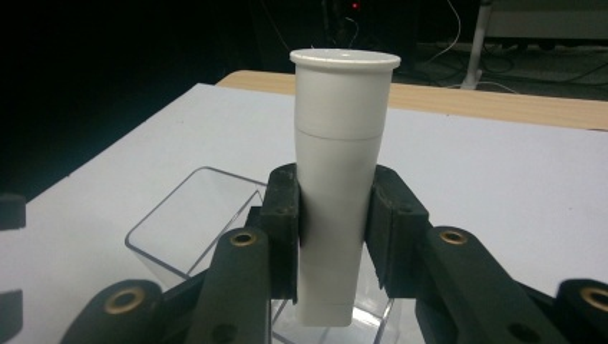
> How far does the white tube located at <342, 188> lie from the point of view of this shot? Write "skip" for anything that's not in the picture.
86 mm
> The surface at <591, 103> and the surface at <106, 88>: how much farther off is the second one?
535 mm
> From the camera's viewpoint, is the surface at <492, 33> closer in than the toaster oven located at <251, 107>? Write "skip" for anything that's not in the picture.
skip
